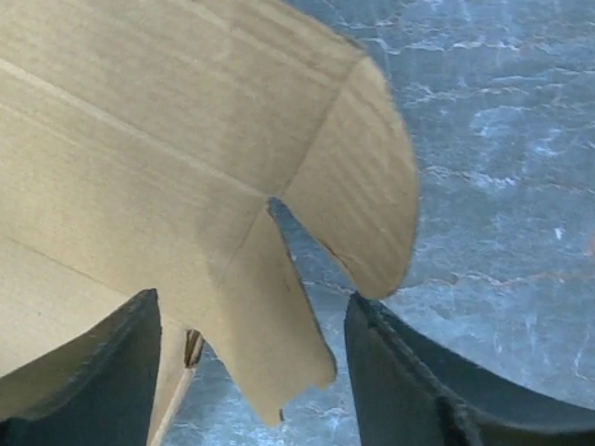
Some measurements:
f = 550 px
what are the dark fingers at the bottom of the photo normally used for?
gripping and picking things up
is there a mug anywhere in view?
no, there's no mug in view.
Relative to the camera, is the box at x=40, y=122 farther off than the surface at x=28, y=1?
Yes.
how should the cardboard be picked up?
pinch a flap gently so it doesn't tear
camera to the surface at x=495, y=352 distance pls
Approximately 263 mm.
